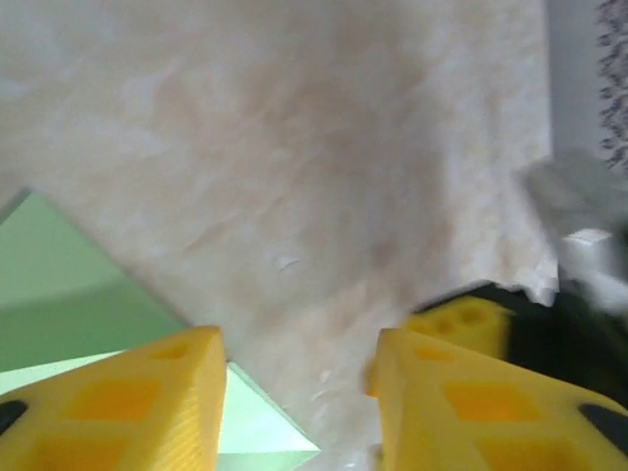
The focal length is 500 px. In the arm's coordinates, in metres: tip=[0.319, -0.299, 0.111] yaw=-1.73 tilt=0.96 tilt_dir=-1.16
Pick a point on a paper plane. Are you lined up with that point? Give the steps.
Paper plane: at (26, 292)
Going straight down, the gripper lands at: (59, 276)
Gap right in the picture ≈ -0.010 m
Gap up in the picture ≈ -0.003 m
Picture right, in the arm's axes = (cos(yaw), sin(yaw)) = (cos(-1.73), sin(-1.73)) = (-0.159, -0.987)
Picture up, in the arm's axes = (-sin(yaw), cos(yaw)) = (0.987, -0.159)
Move = gap right * picture right + gap up * picture up = -0.010 * (-0.159, -0.987) + (-0.003) * (0.987, -0.159) = (-0.001, 0.010) m
New position = tip + move = (0.319, -0.299) + (-0.001, 0.010) = (0.318, -0.289) m
Length of the move = sqrt((-0.001)^2 + 0.010^2) = 0.010 m
Lined up (within 0.02 m)? 0.010 < 0.02, so yes
